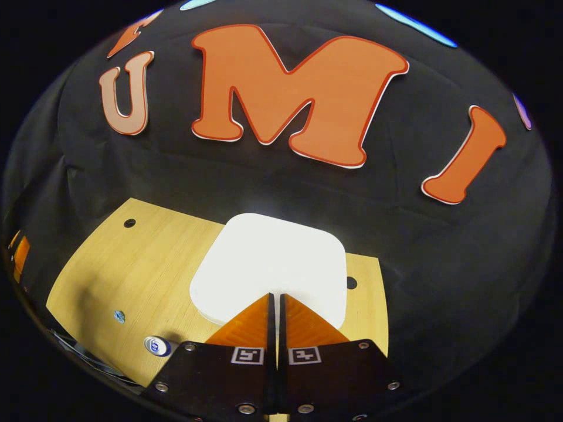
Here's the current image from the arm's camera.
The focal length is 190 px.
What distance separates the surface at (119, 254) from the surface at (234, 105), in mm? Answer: ~643 mm
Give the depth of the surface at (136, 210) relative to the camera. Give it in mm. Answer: ~655 mm
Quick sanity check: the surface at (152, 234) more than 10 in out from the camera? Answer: yes
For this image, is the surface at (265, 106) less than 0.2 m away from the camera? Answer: no
